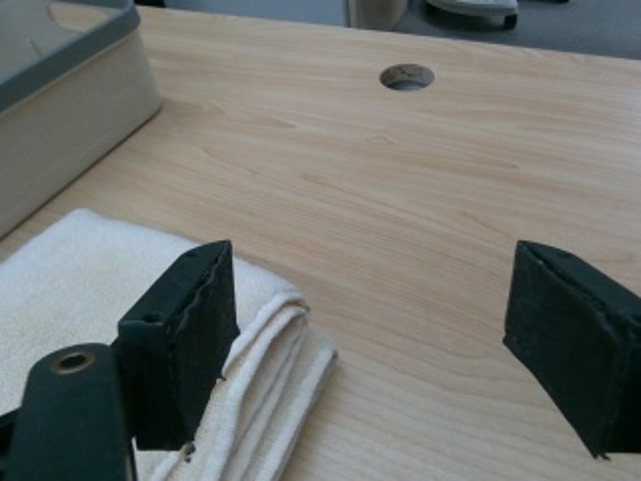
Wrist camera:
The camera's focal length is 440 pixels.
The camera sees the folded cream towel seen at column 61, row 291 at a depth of 19.2 cm.
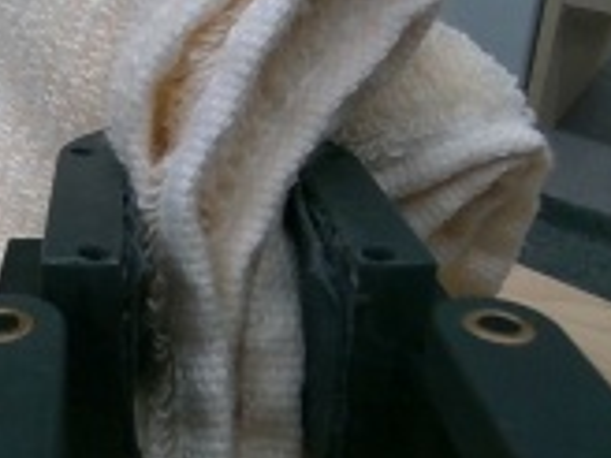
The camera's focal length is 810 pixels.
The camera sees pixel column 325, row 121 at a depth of 9.4 cm.
